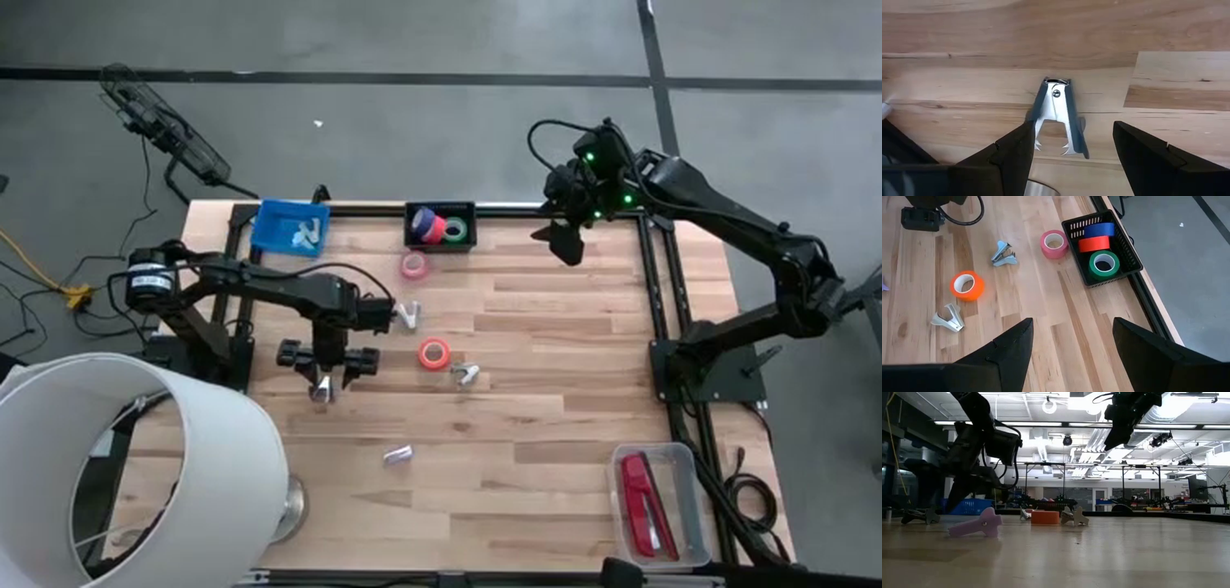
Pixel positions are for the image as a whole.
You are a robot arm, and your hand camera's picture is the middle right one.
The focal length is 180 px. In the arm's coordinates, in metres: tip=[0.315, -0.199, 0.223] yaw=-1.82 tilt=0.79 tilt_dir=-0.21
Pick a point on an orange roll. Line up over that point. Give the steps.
Orange roll: at (968, 285)
Going straight down, the gripper lands at: (1070, 357)
Error right in the image ≈ -0.218 m
Error up in the image ≈ 0.148 m
Image right, in the arm's axes = (cos(yaw), sin(yaw)) = (cos(-1.82), sin(-1.82)) = (-0.247, -0.969)
Image up, in the arm's axes = (-sin(yaw), cos(yaw)) = (0.969, -0.247)
Move = error right × image right + error up × image up = -0.218 × (-0.247, -0.969) + 0.148 × (0.969, -0.247) = (0.197, 0.175) m
Target = tip + move = (0.315, -0.199) + (0.197, 0.175) = (0.512, -0.024) m
Length of the move = √(0.197² + 0.175²) = 0.264 m
Lined up before the move (within 0.02 m)? 0.264 ≥ 0.02, so no
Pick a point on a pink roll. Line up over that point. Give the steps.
Pink roll: at (1054, 243)
Going straight down, the gripper lands at: (1070, 357)
Error right in the image ≈ -0.030 m
Error up in the image ≈ 0.250 m
Image right, in the arm's axes = (cos(yaw), sin(yaw)) = (cos(-1.82), sin(-1.82)) = (-0.247, -0.969)
Image up, in the arm's axes = (-sin(yaw), cos(yaw)) = (0.969, -0.247)
Move = error right × image right + error up × image up = -0.030 × (-0.247, -0.969) + 0.250 × (0.969, -0.247) = (0.250, -0.033) m
Target = tip + move = (0.315, -0.199) + (0.250, -0.033) = (0.565, -0.232) m
Length of the move = √(0.250² + (-0.033)²) = 0.252 m
Lined up before the move (within 0.02 m)? 0.252 ≥ 0.02, so no
